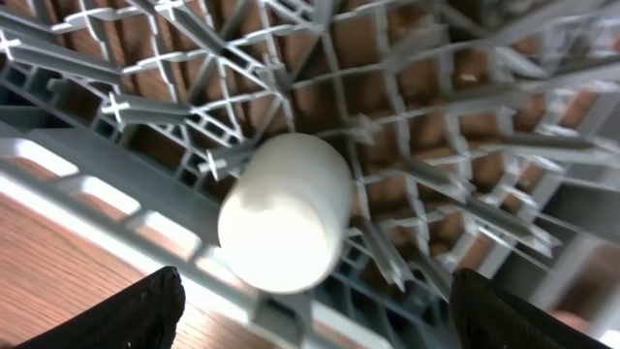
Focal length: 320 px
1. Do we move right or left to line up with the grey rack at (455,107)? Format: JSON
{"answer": "right"}
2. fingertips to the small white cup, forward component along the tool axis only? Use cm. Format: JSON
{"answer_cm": 4.6}
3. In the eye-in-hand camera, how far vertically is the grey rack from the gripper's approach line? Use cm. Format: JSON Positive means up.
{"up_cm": 1.7}
